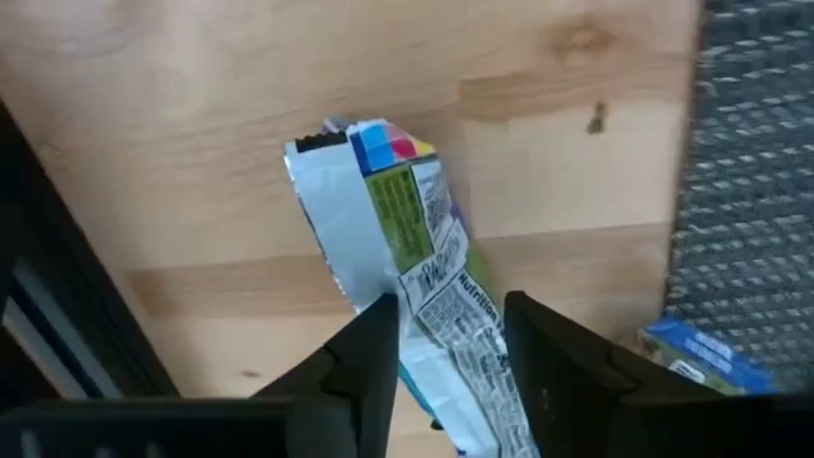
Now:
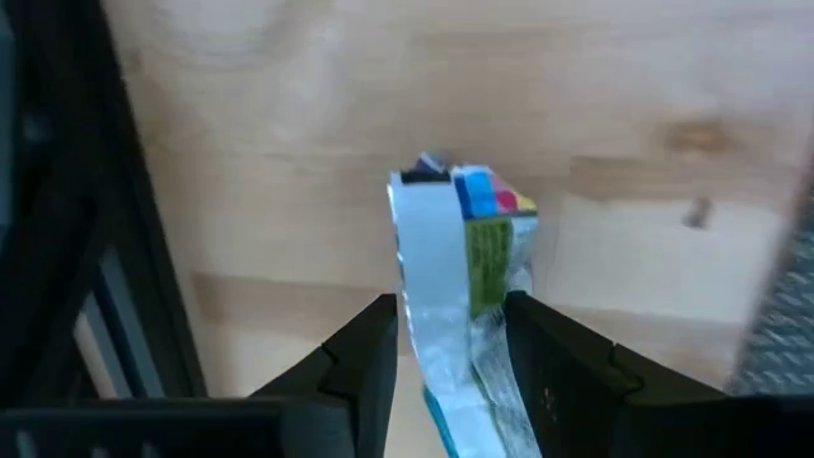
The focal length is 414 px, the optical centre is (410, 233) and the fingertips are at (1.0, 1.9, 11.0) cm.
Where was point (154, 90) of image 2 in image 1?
[26, 87]
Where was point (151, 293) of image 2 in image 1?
[86, 298]
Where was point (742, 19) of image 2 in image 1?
out of view
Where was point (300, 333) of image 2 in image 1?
[253, 312]
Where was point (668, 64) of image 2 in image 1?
out of view
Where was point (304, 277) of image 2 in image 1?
[237, 256]
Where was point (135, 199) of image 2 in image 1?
[40, 206]
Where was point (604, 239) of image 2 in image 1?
[511, 162]
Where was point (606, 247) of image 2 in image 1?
[516, 169]
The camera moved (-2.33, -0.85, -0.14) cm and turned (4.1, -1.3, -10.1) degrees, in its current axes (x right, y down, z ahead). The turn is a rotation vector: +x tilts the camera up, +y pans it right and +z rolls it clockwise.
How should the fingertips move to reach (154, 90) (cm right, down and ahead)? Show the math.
Same point in image 1: (26, 87)
Lens distortion: small
Corrected for the turn = (26, 87) rotated by (-4.1, 1.3, 10.1) degrees = (80, 61)
Shift in x = 80 − 154 = -74 px
Pixels from centre = 80 − 410 = -330 px
Depth = (focal length × move right − pixels from centre × move ahead) / shift = (414 × (-2.33) − (-330) × (-0.14)) / (-74) = (-964.62 − 46.2) / (-74) = -1010.82 / (-74) = 13.7 cm
Right of the camera = (x − centre x) × depth / focal length = (154 − 410) × 13.7 / 414 = -8.5 cm
Down from the camera = (y − centre y) × depth / focal length = (90 − 233) × 13.7 / 414 = -4.7 cm
Offset = (right, down, depth) − fingertips = (-8.5, -4.7, 13.7) − (1.0, 1.9, 11.0) = (-9.5, -6.6, 2.7) cm
Between the fingers? no
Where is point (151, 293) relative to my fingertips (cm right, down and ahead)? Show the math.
Same point in image 1: (86, 298)
Lens distortion: small
Corrected for the turn = (86, 298) rotated by (-4.1, 1.3, 10.1) degrees = (89, 270)
Shift in x = 89 − 151 = -62 px
Pixels from centre = 89 − 410 = -321 px
Depth = (focal length × move right − pixels from centre × move ahead) / shift = (414 × (-2.33) − (-321) × (-0.14)) / (-62) = (-964.62 − 44.94) / (-62) = -1009.56 / (-62) = 16.3 cm
Right of the camera = (x − centre x) × depth / focal length = (151 − 410) × 16.3 / 414 = -10.2 cm
Down from the camera = (y − centre y) × depth / focal length = (293 − 233) × 16.3 / 414 = 2.4 cm
Offset = (right, down, depth) − fingertips = (-10.2, 2.4, 16.3) − (1.0, 1.9, 11.0) = (-11.2, 0.5, 5.3) cm
Between the fingers? no
